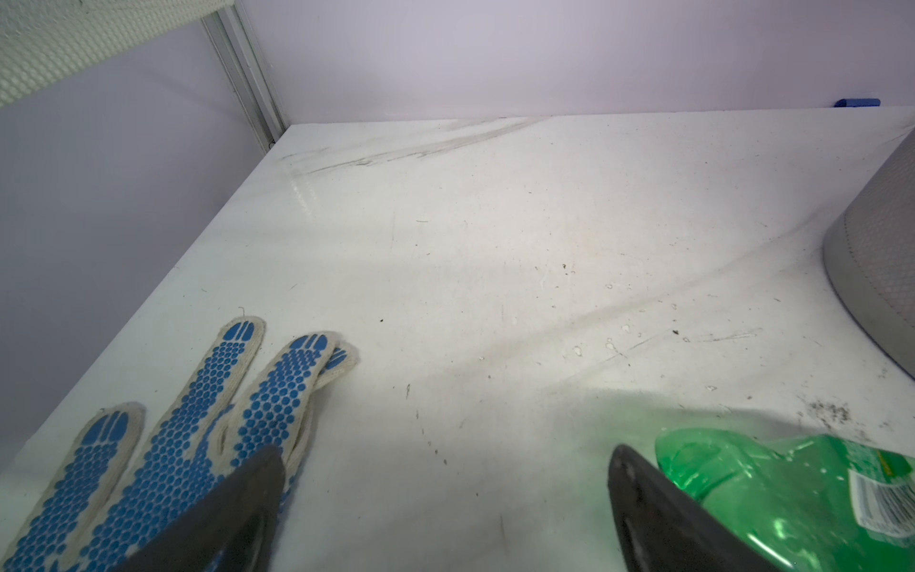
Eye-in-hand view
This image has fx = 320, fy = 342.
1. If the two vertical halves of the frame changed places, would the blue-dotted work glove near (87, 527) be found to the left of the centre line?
no
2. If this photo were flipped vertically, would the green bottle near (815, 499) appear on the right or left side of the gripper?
right
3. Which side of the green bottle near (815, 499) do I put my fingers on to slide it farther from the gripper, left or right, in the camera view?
left
